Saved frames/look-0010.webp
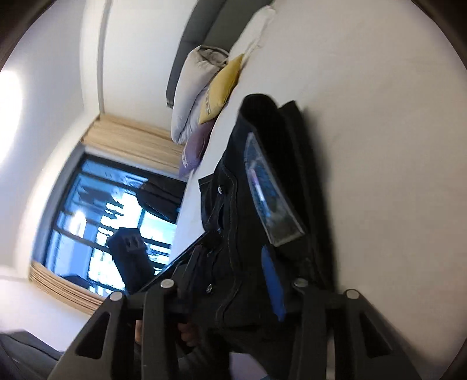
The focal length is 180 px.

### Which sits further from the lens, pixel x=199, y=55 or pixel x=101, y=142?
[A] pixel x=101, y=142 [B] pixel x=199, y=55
A

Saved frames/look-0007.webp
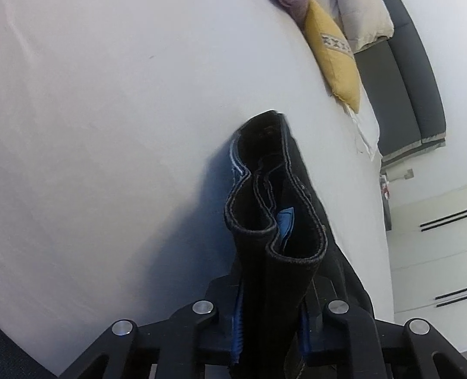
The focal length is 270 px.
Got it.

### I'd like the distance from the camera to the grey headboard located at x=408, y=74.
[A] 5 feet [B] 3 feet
A

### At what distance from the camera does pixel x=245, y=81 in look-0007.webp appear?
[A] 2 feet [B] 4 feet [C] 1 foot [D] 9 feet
C

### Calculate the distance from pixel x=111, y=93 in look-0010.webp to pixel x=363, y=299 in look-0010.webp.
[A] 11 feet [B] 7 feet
A

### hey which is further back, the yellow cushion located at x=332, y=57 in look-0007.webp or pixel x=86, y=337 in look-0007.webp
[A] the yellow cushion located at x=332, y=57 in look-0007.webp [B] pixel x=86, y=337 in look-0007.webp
A

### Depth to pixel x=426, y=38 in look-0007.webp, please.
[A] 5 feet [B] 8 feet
A

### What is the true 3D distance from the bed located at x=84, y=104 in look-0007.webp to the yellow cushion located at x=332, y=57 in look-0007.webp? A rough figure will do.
3 feet

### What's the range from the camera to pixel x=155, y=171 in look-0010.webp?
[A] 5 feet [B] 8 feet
B

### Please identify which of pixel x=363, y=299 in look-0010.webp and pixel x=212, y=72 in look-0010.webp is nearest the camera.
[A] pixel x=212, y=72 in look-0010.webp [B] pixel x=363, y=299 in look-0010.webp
B

